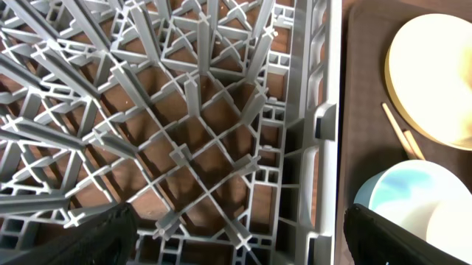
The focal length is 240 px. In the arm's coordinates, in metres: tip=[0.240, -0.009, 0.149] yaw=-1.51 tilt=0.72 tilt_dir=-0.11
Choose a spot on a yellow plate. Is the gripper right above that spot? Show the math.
Yellow plate: at (428, 61)
Where the gripper would land: (214, 204)
Gap right in the image: about 0.280 m
Gap up in the image: about 0.183 m
Image right, in the arm's axes = (cos(yaw), sin(yaw)) = (cos(-1.51), sin(-1.51)) = (0.061, -0.998)
Image up, in the arm's axes = (-sin(yaw), cos(yaw)) = (0.998, 0.061)
Move = gap right * image right + gap up * image up = 0.280 * (0.061, -0.998) + 0.183 * (0.998, 0.061) = (0.200, -0.268) m
Goal = tip + move = (0.240, -0.009) + (0.200, -0.268) = (0.440, -0.277) m
Length of the move = sqrt(0.200^2 + (-0.268)^2) = 0.334 m
Lined up (within 0.02 m)? 0.334 >= 0.02, so no
